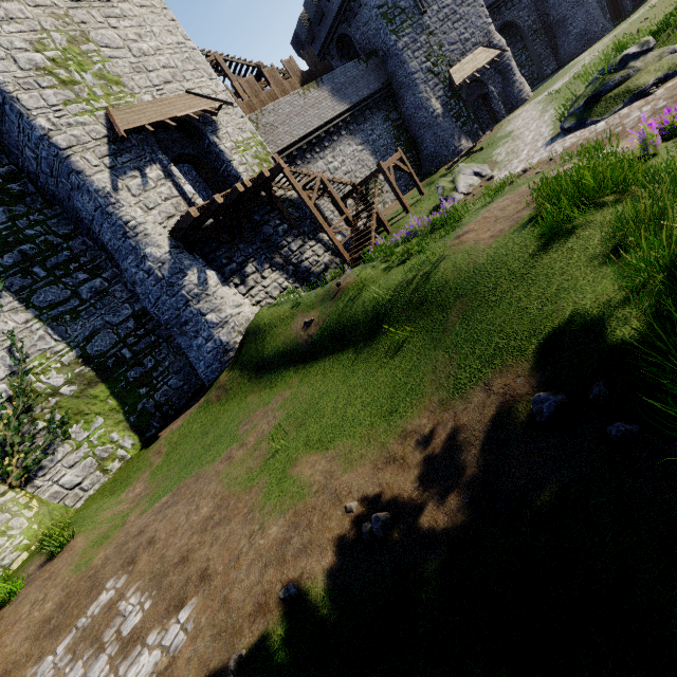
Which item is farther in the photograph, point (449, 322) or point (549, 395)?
point (449, 322)

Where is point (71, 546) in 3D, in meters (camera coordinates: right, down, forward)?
(-7.13, 5.55, 9.04)

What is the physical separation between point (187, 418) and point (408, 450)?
441 inches

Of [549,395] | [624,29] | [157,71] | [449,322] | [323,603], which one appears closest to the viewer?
[549,395]

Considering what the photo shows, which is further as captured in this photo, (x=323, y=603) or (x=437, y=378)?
(x=437, y=378)

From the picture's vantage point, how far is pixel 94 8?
13.9 meters

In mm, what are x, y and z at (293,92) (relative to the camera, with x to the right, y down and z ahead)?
(-3005, -16438, 22625)

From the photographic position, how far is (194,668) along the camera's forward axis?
4.07 meters

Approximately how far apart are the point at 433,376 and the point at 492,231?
3.84m

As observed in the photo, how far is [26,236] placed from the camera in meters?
13.1

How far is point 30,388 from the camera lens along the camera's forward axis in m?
11.9

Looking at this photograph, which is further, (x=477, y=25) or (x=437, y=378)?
(x=477, y=25)

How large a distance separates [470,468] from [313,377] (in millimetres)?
6406

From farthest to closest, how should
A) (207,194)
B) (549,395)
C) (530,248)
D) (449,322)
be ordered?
1. (207,194)
2. (449,322)
3. (530,248)
4. (549,395)

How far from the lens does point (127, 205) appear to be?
507 inches

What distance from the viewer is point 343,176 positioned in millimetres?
25000

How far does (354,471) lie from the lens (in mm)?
5406

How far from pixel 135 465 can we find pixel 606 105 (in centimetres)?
2183

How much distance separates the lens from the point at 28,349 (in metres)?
12.3

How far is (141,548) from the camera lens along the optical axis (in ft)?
24.0

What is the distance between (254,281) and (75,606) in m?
12.5

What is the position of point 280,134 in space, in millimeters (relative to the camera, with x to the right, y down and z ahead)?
(-3734, -13187, 21922)

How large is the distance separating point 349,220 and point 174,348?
11.5 m
